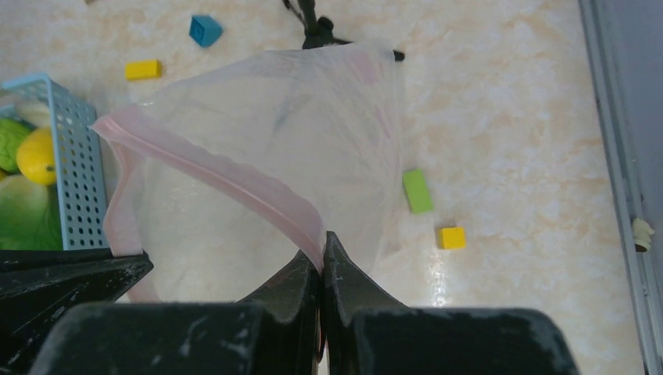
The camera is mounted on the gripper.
<question>How wide is the lemon near (35,155), so I know how far to open the claw, in inches?</question>
<answer>1.7 in</answer>
<question>Depth of the perforated basket near (81,194) from the viewer, in inches?</question>
<answer>16.9 in</answer>
